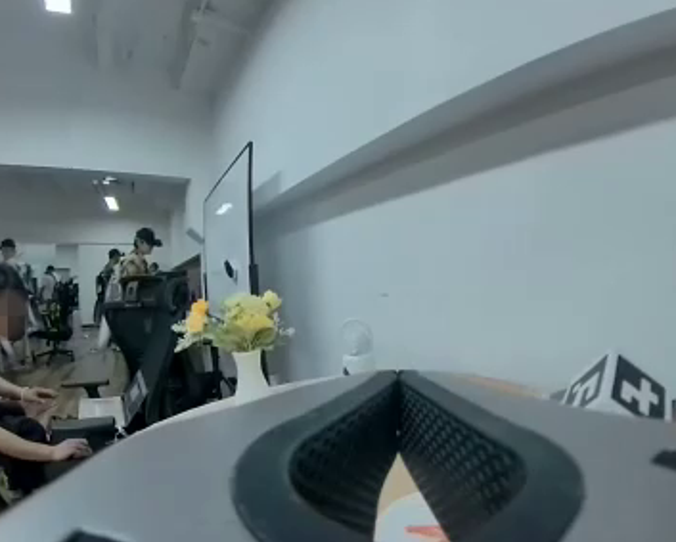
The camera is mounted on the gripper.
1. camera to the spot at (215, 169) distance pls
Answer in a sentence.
The spot at (215, 169) sits 2.53 metres from the camera.
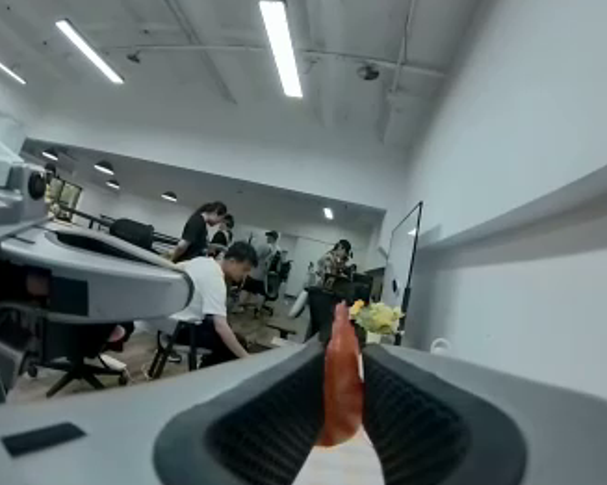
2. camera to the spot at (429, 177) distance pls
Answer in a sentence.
The spot at (429, 177) sits 2.20 metres from the camera.
